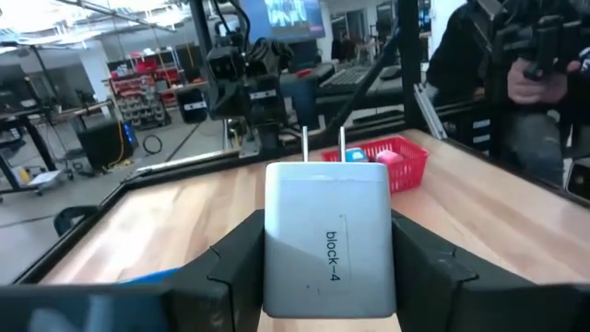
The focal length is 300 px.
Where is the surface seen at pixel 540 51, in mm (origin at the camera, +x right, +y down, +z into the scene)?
(480, -232, 583)

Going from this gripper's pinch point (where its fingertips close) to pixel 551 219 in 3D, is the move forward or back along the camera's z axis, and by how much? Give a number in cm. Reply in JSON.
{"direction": "forward", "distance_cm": 23.8}

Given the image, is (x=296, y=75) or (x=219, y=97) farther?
(x=296, y=75)

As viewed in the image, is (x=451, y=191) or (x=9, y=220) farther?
(x=9, y=220)

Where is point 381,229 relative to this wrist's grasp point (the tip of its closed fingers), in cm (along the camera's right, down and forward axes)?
(1.4, -0.2, -2.4)

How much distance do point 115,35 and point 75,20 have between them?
491 millimetres

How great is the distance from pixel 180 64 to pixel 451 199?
16.821ft

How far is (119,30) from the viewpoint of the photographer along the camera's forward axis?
14.247ft

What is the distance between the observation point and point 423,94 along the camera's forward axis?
69.8 cm

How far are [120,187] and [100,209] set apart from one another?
111 mm

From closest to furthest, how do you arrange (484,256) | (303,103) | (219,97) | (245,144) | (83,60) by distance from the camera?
(484,256)
(219,97)
(245,144)
(303,103)
(83,60)

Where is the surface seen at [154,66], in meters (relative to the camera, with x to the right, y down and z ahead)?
(-2.234, -1.589, 4.627)

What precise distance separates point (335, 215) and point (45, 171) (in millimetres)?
4814

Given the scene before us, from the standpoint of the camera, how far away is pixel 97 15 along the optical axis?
4.18m

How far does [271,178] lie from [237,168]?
63.6cm

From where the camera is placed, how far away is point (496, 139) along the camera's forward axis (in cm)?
76.2

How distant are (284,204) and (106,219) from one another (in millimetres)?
620

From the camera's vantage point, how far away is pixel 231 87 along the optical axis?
500mm

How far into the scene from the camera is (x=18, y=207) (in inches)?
124.25

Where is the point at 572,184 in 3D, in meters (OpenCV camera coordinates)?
(0.340, 0.020, 0.365)

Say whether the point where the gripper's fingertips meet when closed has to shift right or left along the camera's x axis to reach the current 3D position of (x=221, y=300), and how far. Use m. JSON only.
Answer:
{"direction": "left", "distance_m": 0.024}

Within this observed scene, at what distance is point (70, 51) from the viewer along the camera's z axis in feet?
13.66

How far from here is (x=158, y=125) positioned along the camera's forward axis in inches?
191.09

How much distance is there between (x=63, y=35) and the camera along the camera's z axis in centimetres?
408.2

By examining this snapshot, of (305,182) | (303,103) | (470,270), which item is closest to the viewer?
(470,270)

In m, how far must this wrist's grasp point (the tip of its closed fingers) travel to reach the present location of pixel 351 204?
0.03

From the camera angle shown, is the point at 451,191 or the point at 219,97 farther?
the point at 219,97
